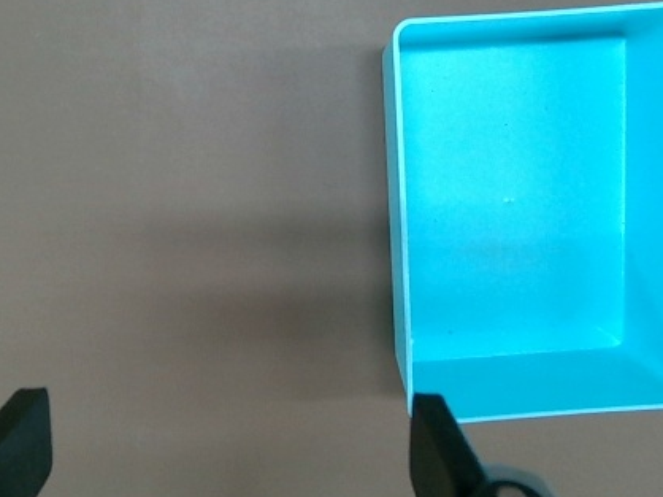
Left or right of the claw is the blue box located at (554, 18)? right
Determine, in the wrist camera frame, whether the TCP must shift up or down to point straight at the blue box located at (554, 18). up
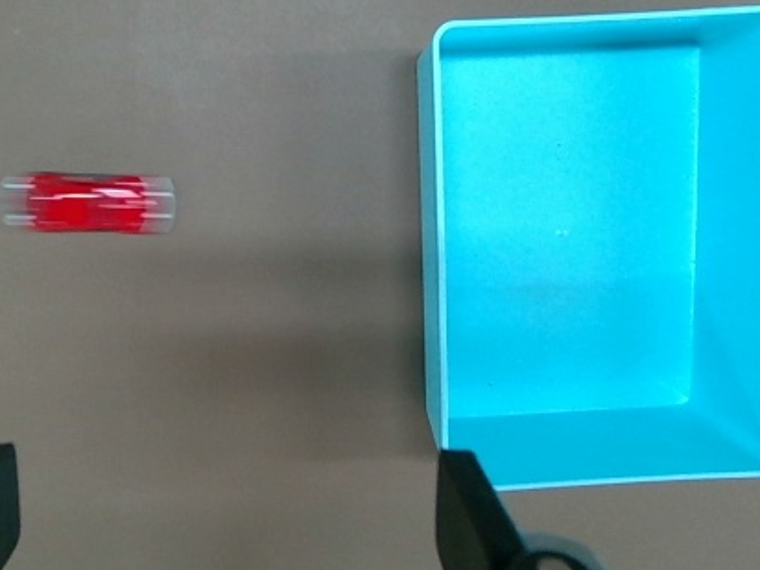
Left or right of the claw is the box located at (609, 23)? right
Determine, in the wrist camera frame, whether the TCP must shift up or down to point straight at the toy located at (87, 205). up
